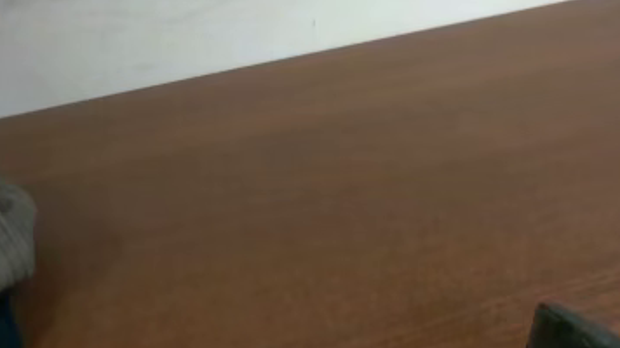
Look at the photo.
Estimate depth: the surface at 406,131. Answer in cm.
approximately 47.3 centimetres
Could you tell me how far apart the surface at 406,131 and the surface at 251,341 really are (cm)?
approximately 23.4 centimetres
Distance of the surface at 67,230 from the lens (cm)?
approximately 41.0 centimetres
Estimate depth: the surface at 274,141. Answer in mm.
approximately 481 millimetres
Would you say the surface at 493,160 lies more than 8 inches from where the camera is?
yep
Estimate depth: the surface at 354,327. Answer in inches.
approximately 12.3 inches
